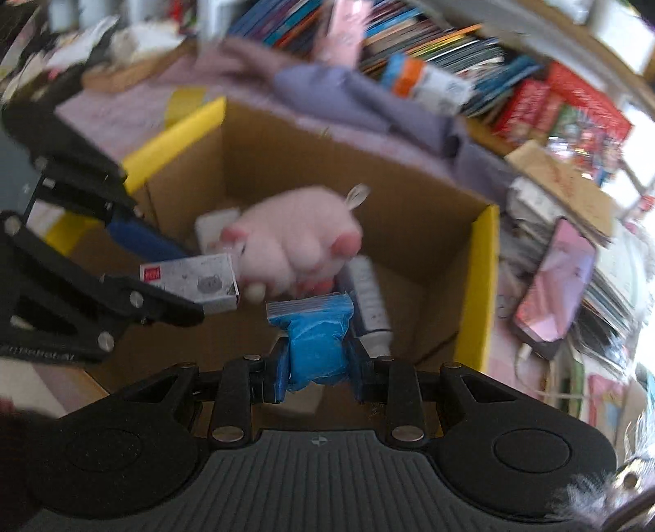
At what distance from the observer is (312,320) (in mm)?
146

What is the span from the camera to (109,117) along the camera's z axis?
391mm

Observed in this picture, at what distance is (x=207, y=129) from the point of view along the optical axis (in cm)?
22.5

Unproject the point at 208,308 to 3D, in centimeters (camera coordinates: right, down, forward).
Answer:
(-5.9, 2.0, 15.9)

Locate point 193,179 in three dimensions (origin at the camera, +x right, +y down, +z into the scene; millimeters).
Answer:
(-109, -81, 243)

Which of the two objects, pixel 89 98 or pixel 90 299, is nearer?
pixel 90 299

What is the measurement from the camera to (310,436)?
5.4cm

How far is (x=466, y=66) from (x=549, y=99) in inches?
7.07

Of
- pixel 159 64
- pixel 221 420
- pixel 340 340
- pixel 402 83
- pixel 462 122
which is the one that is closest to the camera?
pixel 221 420

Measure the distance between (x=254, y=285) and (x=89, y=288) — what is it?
0.121 m

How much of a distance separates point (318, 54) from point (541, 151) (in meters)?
0.415

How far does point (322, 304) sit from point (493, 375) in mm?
209

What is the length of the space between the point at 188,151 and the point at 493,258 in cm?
23.5

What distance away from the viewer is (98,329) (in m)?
0.091

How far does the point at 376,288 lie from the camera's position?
9.63 inches

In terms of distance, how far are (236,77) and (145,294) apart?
0.544 m

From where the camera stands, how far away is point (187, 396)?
0.245 feet

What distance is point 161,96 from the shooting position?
1.452ft

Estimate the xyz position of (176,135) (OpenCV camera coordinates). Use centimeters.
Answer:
(-10.5, -10.2, 19.4)

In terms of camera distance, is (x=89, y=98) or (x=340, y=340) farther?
(x=89, y=98)

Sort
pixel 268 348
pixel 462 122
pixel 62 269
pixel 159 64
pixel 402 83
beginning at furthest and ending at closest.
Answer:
pixel 159 64, pixel 402 83, pixel 462 122, pixel 268 348, pixel 62 269

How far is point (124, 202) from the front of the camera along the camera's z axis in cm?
13.0

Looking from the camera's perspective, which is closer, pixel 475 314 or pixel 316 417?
pixel 475 314
